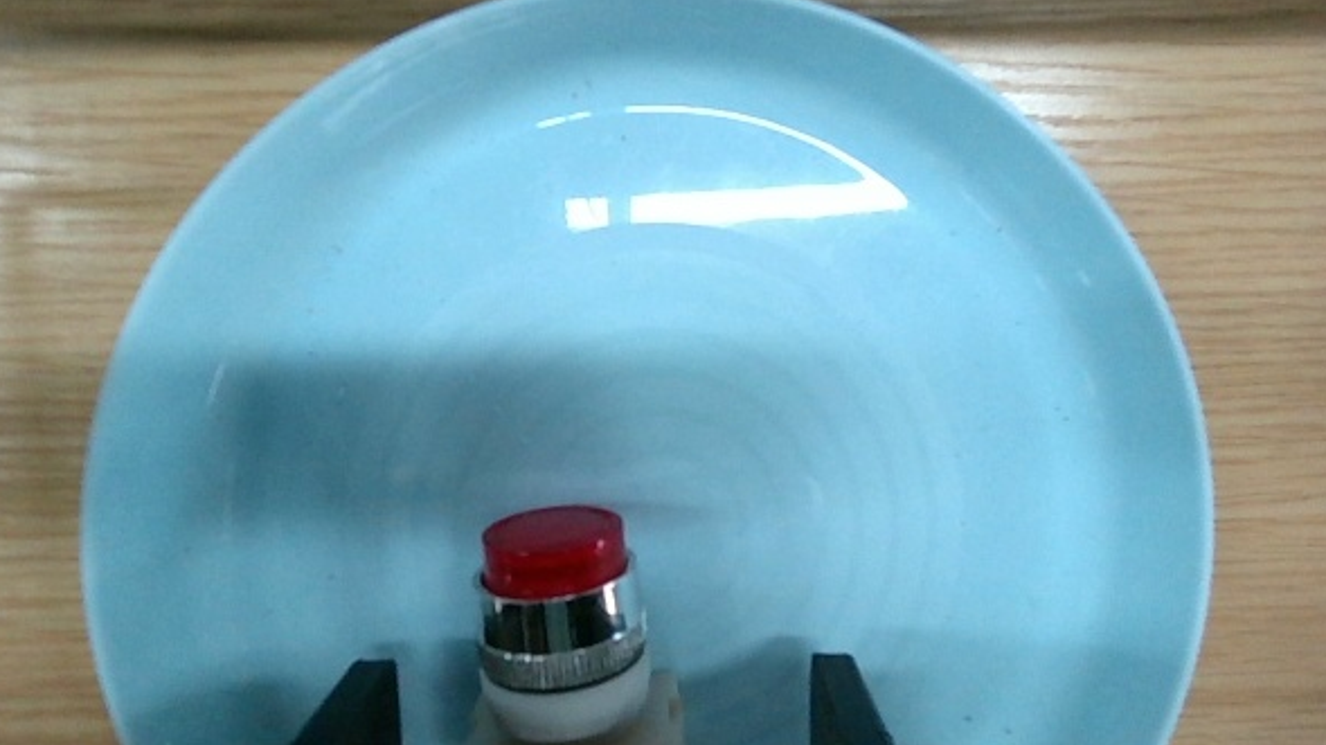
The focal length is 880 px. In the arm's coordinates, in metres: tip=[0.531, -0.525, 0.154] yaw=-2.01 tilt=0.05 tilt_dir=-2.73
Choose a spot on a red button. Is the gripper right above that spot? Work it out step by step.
Red button: pixel (561, 678)
Going straight down, the gripper lands at: (607, 690)
Error right in the image ~ -0.006 m
Error up in the image ~ 0.016 m
Image right, in the arm's axes = (cos(yaw), sin(yaw)) = (cos(-2.01), sin(-2.01)) = (-0.425, -0.905)
Image up, in the arm's axes = (-sin(yaw), cos(yaw)) = (0.905, -0.425)
Move = error right * image right + error up * image up = -0.006 * (-0.425, -0.905) + 0.016 * (0.905, -0.425) = (0.017, -0.001) m
Target = tip + move = (0.531, -0.525) + (0.017, -0.001) = (0.548, -0.526) m
Length of the move = sqrt(0.017**2 + (-0.001)**2) = 0.017 m
Lined up (within 0.02 m)? 0.017 < 0.02, so yes
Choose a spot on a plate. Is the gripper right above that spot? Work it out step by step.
Plate: pixel (881, 397)
Going straight down, the gripper lands at: (607, 690)
Error right in the image ~ 0.052 m
Error up in the image ~ 0.054 m
Image right, in the arm's axes = (cos(yaw), sin(yaw)) = (cos(-2.01), sin(-2.01)) = (-0.425, -0.905)
Image up, in the arm's axes = (-sin(yaw), cos(yaw)) = (0.905, -0.425)
Move = error right * image right + error up * image up = 0.052 * (-0.425, -0.905) + 0.054 * (0.905, -0.425) = (0.027, -0.070) m
Target = tip + move = (0.531, -0.525) + (0.027, -0.070) = (0.558, -0.595) m
Length of the move = sqrt(0.027**2 + (-0.070)**2) = 0.075 m
Lined up (within 0.02 m)? 0.075 >= 0.02, so no
